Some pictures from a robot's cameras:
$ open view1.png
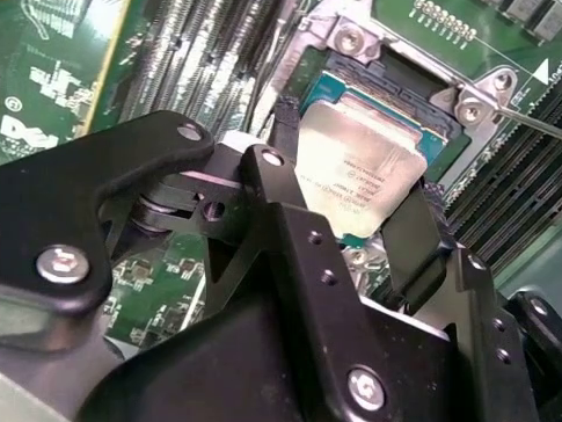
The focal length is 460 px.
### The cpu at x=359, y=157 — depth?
roughly 5.6 inches

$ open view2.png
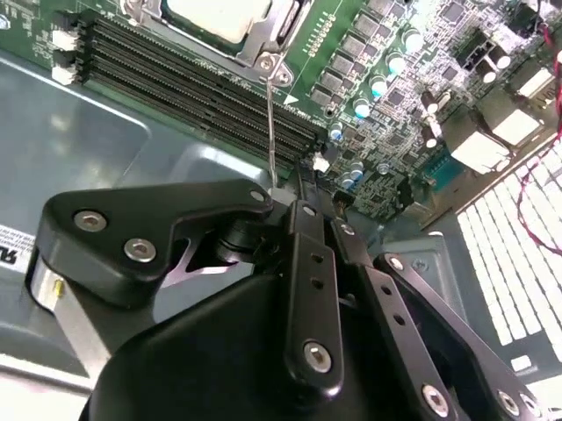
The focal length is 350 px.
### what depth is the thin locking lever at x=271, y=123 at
roughly 7.8 inches

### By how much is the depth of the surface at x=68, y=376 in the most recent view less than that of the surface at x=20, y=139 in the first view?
2.2 inches

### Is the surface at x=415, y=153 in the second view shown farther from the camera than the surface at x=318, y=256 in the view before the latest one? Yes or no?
yes

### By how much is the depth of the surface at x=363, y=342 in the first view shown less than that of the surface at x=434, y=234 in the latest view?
5.2 inches

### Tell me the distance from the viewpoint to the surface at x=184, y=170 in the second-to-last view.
roughly 4.0 inches

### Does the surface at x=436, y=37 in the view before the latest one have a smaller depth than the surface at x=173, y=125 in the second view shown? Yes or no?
yes

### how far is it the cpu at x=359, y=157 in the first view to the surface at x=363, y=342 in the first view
roughly 3.3 inches

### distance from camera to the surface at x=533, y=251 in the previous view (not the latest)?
roughly 7.1 inches

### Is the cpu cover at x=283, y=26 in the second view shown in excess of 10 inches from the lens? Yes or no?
no

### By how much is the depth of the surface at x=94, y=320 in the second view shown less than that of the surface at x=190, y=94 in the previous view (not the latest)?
3.4 inches

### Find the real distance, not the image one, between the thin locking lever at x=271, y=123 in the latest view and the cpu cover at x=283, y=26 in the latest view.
roughly 2.0 inches

